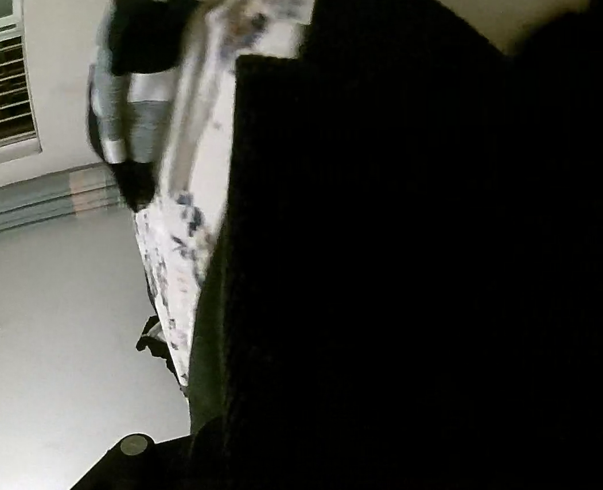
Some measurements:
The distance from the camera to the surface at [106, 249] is 205 centimeters.
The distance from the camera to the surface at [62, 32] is 102 centimeters.
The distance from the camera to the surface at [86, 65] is 123 centimeters.
